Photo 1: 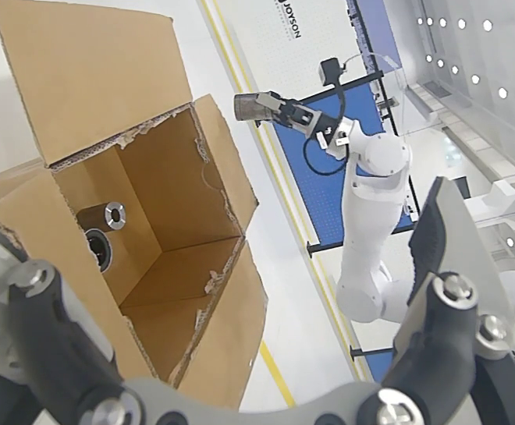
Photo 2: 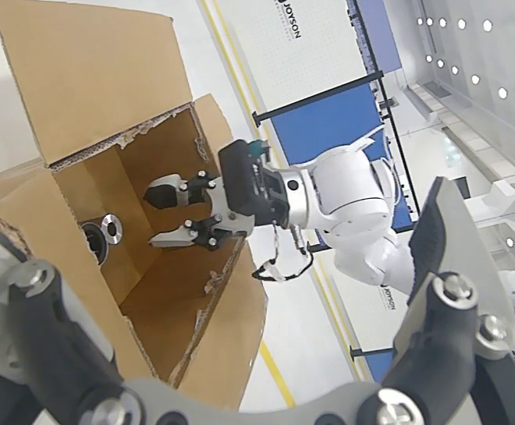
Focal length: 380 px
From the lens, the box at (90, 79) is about 0.31m away.
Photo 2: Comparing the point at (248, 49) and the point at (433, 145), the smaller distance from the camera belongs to the point at (248, 49).
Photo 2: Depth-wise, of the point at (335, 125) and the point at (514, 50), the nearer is the point at (335, 125).
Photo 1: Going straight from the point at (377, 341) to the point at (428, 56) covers 6.31m.
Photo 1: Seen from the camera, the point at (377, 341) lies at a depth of 4.14m.
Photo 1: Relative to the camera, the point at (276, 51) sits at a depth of 2.82m.
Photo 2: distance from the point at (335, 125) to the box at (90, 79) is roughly 3.08m
